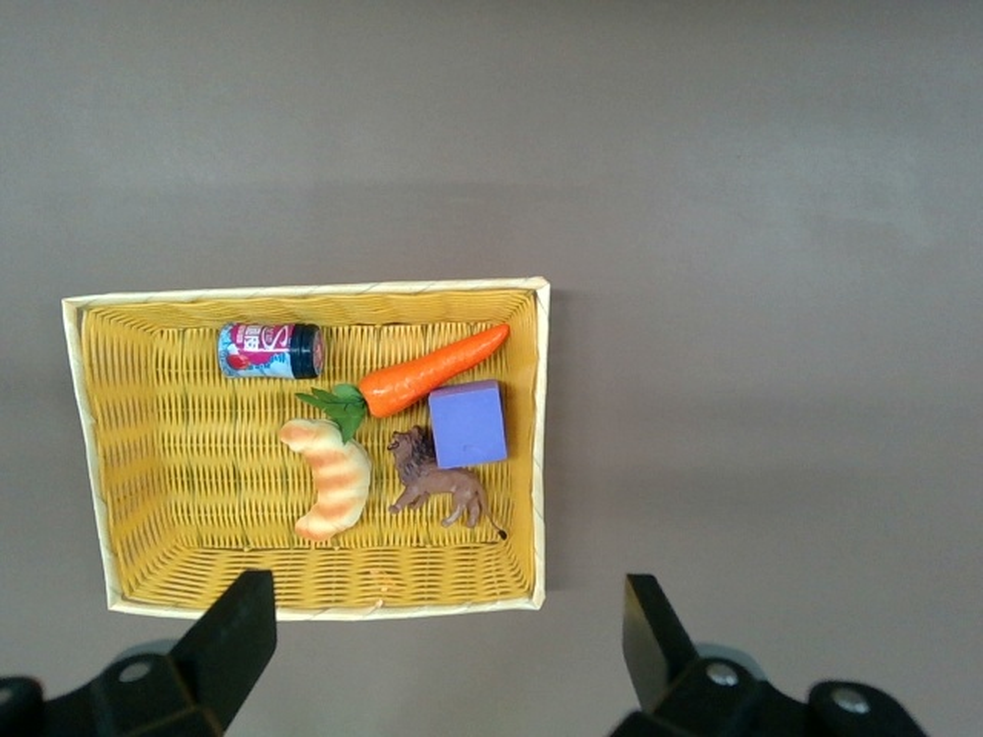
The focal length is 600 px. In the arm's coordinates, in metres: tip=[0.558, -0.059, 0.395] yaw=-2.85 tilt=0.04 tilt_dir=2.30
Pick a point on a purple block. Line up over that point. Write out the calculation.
Purple block: pixel (466, 410)
Spot straight below the gripper: (471, 371)
Offset right in the image ≈ -0.004 m
Offset up in the image ≈ -0.025 m
Image right, in the arm's axes = (cos(yaw), sin(yaw)) = (cos(-2.85), sin(-2.85)) = (-0.958, -0.287)
Image up, in the arm's axes = (-sin(yaw), cos(yaw)) = (0.287, -0.958)
Move = offset right × image right + offset up × image up = -0.004 × (-0.958, -0.287) + (-0.025) × (0.287, -0.958) = (-0.003, 0.025) m
Target = tip + move = (0.558, -0.059) + (-0.003, 0.025) = (0.555, -0.034) m
Distance to move = √((-0.003)² + 0.025²) = 0.025 m
Lined up to begin with (within 0.02 m)? 0.025 ≥ 0.02, so no
